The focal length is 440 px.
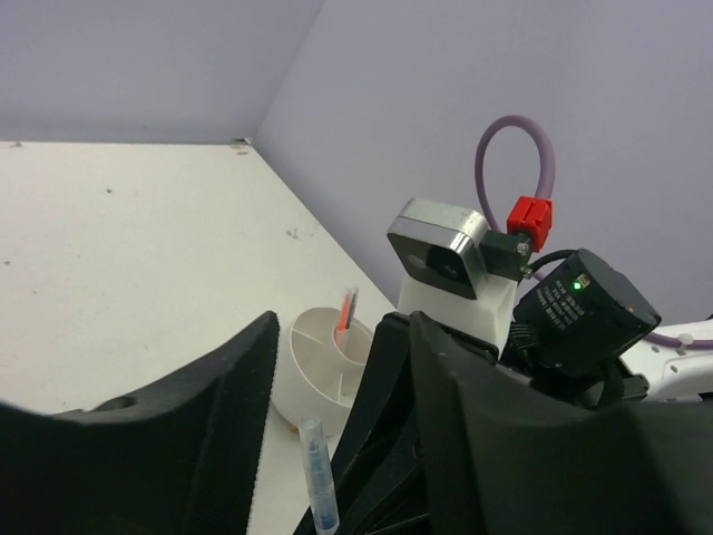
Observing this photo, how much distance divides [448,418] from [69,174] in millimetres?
701

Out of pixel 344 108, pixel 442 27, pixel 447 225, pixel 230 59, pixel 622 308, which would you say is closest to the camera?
pixel 447 225

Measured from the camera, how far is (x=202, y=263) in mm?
639

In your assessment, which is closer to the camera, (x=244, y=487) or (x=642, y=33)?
(x=244, y=487)

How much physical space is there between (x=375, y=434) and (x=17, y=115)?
708mm

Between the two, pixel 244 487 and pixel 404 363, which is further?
pixel 404 363

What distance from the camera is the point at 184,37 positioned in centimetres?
69.5

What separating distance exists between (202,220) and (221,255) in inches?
3.05

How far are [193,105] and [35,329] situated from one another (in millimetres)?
525

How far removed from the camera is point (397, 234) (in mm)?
198

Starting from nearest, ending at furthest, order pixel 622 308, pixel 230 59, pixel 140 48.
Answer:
pixel 622 308
pixel 140 48
pixel 230 59

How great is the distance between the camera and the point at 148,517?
6.6 centimetres

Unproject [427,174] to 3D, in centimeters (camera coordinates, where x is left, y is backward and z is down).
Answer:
(-11.8, -80.5, -17.9)

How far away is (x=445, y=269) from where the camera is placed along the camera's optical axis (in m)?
0.196

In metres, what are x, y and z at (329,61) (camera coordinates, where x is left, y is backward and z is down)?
(0.069, -0.865, -0.418)

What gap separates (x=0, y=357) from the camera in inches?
16.17

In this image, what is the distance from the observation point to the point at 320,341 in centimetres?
53.4

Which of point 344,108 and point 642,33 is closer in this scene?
point 642,33

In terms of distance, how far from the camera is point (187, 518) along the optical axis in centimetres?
7.8

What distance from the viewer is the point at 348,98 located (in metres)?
0.859

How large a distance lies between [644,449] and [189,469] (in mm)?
72

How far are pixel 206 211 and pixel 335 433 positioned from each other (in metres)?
0.423

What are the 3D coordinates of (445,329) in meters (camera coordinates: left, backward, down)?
(-0.040, -0.214, 0.029)
